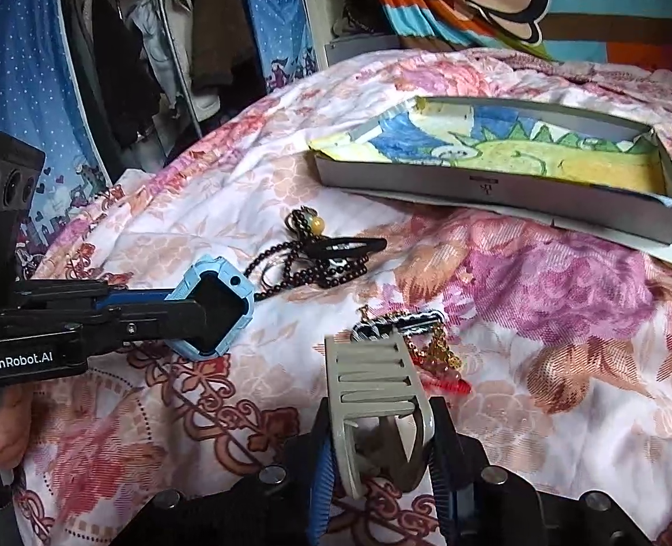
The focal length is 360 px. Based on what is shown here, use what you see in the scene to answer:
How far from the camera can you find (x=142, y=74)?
0.893 metres

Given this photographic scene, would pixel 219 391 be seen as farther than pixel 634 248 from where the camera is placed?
No

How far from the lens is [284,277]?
0.892ft

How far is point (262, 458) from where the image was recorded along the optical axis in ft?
0.461

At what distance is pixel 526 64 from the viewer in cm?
96.3

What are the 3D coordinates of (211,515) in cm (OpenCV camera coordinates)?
(-3.1, 5.3, 6.3)

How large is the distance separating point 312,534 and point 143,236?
12.56 inches

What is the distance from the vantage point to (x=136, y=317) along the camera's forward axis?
143mm

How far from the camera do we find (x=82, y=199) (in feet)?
2.684

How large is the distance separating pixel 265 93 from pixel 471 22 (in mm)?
885

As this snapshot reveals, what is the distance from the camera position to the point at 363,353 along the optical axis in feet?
0.420

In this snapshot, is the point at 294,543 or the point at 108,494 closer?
the point at 294,543

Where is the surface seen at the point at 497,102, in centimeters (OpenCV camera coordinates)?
(21.3, -24.4, 41.6)

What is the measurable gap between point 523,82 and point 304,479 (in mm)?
1041

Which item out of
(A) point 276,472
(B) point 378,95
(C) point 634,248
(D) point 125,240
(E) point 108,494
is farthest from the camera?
(B) point 378,95

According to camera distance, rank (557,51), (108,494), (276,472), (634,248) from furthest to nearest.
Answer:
(557,51) → (634,248) → (108,494) → (276,472)

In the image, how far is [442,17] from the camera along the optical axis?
1.121 m

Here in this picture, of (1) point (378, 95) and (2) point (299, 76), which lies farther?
(2) point (299, 76)

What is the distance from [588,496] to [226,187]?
39.1cm

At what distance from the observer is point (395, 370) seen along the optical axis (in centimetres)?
11.8

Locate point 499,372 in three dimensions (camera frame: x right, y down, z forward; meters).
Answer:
(0.083, 0.050, 0.162)

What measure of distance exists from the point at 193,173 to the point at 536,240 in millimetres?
434

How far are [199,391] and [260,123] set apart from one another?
0.484 m
